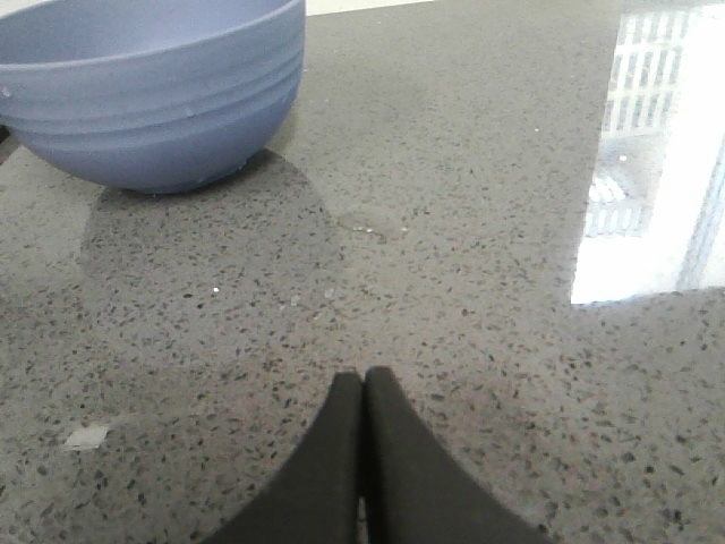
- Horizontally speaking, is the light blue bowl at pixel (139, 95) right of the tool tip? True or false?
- false
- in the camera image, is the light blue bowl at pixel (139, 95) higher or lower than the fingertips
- higher
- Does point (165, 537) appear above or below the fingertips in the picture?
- below
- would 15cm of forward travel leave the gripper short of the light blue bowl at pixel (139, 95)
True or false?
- false
